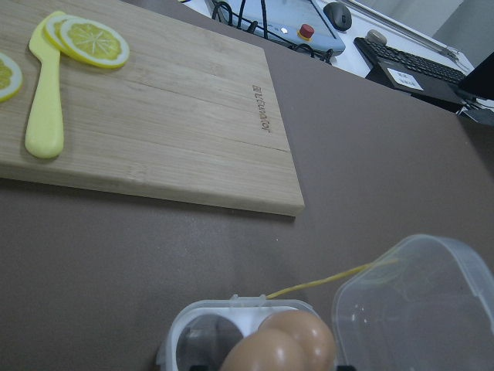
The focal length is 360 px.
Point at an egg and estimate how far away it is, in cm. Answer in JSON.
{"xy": [270, 349], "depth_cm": 16.3}
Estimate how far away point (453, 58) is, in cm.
125.5
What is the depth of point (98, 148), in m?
0.256
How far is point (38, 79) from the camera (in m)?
0.269
